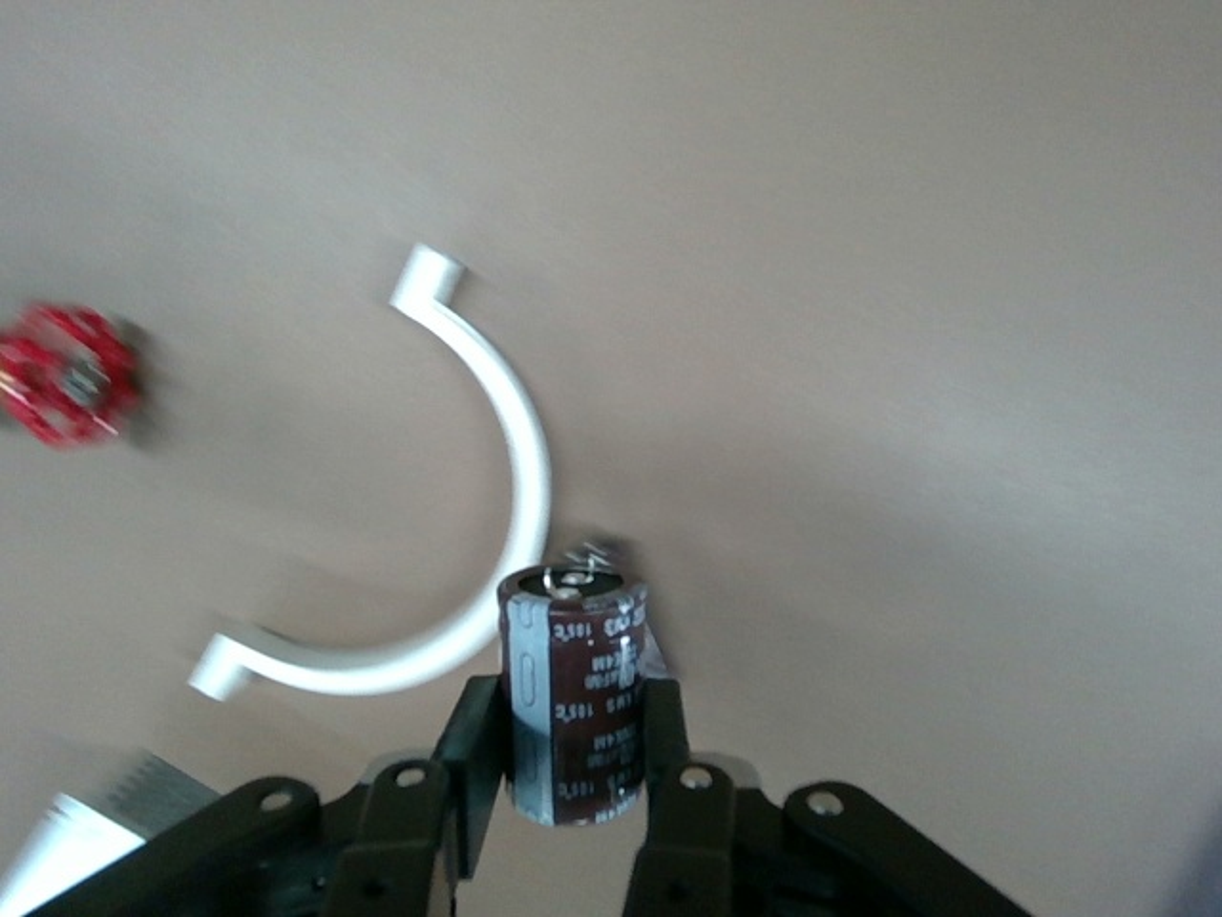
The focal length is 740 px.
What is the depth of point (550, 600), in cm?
14.1
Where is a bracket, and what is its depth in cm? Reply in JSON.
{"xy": [533, 486], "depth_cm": 28.4}
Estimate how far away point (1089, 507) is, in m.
0.316
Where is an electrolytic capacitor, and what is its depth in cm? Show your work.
Pixel: (573, 698)
Edge pixels: (572, 564), (572, 824)
Size in the image = 824 - 564 = 260 px
Actual size: about 5.1 cm
Depth = focal length * actual size / size in the image = 740 * 5.1 / 260 = 14.5 cm
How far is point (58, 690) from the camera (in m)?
0.314
